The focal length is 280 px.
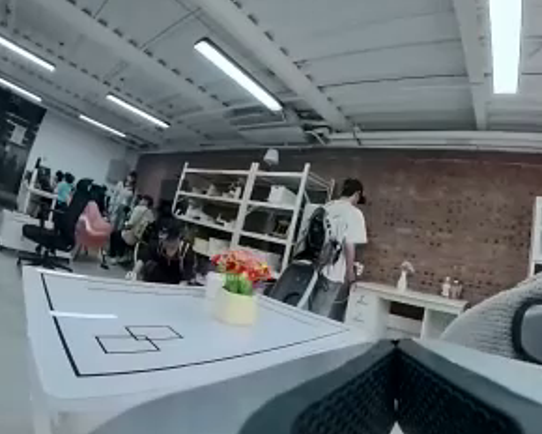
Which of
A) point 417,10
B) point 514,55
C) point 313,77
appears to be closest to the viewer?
point 514,55

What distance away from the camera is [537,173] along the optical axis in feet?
7.09

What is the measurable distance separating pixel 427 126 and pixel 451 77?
1.12m

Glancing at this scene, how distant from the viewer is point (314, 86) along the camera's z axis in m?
3.37

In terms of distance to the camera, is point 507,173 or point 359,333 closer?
point 359,333

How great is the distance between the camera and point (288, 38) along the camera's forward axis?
2.67 meters

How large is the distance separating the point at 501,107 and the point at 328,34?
2.06m

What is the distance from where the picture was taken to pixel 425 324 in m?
2.40

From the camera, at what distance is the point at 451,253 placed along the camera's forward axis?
2741mm

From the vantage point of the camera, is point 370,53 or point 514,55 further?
point 370,53

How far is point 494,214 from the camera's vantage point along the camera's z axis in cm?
245.5

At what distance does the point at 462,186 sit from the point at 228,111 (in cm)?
389.7

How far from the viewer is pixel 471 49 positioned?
158.7 centimetres

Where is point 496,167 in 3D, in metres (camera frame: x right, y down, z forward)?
(2.539, -0.582, 2.514)

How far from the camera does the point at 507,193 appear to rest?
238.0cm

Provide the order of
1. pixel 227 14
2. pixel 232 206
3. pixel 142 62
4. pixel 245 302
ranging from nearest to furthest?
pixel 245 302, pixel 227 14, pixel 142 62, pixel 232 206

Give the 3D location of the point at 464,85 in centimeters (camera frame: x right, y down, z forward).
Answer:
(170.6, -127.3, 203.7)

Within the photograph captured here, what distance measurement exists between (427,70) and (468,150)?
48.04 inches

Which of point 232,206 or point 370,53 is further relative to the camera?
point 232,206

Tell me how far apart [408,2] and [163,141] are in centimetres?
646.0

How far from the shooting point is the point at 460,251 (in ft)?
8.76

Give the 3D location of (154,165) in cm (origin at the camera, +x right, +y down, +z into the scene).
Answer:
(-291.3, -120.9, 730.6)

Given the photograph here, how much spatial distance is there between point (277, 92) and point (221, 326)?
3.71m
